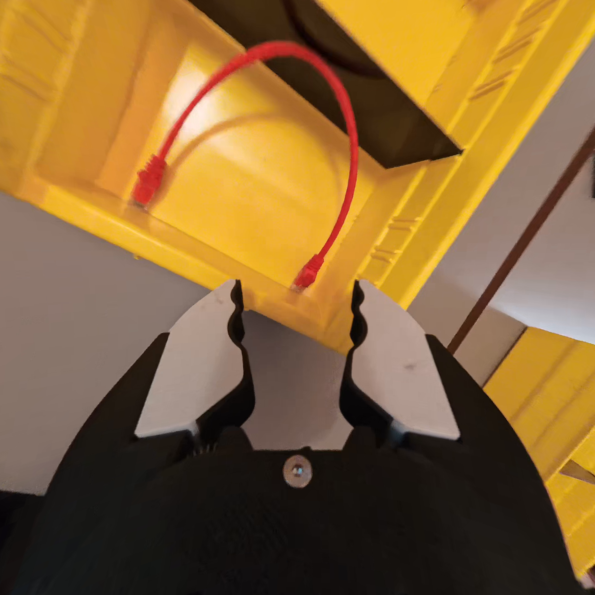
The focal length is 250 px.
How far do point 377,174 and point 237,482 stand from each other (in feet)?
0.760

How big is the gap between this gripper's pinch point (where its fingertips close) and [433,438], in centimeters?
10.0

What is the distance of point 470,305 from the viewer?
0.927 ft

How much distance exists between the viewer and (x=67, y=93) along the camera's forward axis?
0.127m

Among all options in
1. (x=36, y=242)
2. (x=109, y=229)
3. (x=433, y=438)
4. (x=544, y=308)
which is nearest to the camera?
(x=433, y=438)

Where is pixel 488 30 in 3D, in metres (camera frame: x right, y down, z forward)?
(0.134, -0.187, 0.175)

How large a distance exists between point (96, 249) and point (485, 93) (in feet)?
0.931

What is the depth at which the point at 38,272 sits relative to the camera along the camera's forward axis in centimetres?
18.7

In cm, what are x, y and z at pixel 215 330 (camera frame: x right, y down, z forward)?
(-3.0, 1.2, 9.2)

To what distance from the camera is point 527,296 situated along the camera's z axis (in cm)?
29.8

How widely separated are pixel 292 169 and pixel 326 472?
0.203 meters

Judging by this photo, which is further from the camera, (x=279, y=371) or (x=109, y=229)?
(x=279, y=371)

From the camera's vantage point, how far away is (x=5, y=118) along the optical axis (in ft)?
0.357

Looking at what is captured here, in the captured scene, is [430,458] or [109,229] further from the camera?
[109,229]

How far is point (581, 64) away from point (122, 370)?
49.4 cm

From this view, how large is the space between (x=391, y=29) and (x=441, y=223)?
0.164 meters

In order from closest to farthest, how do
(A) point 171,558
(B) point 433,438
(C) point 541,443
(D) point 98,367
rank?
(A) point 171,558 → (B) point 433,438 → (D) point 98,367 → (C) point 541,443

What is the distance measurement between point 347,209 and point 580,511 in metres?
0.507

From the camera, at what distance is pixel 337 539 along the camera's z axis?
0.136 feet

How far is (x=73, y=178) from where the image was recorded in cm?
15.5

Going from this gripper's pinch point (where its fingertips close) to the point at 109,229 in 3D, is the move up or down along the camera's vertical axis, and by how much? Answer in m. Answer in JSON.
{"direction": "up", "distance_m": 0.032}

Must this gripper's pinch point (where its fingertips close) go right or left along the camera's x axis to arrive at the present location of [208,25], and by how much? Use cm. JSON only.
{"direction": "left", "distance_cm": 5.8}

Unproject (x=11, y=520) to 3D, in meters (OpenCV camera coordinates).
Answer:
(-0.308, 0.240, 0.269)

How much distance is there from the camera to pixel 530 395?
0.276m

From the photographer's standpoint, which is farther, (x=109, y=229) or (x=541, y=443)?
(x=541, y=443)

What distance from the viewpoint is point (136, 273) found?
0.661 feet

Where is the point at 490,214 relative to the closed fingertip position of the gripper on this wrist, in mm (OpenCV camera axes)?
(196, -76, 108)
